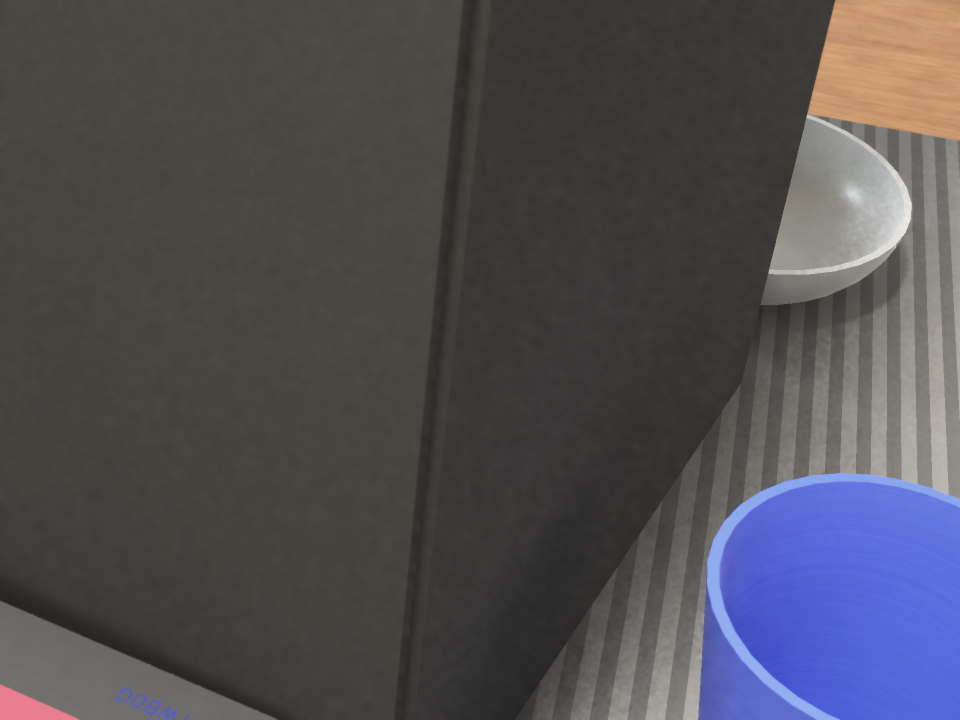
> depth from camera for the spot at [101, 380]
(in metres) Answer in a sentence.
I'd estimate 0.381 m.
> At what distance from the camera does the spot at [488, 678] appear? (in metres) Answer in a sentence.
The spot at [488, 678] sits about 0.448 m away.
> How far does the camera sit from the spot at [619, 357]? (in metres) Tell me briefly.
Somewhere near 0.451 m.
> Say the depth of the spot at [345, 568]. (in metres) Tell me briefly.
Approximately 0.375 m.
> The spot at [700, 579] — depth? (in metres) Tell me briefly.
Approximately 0.548 m.
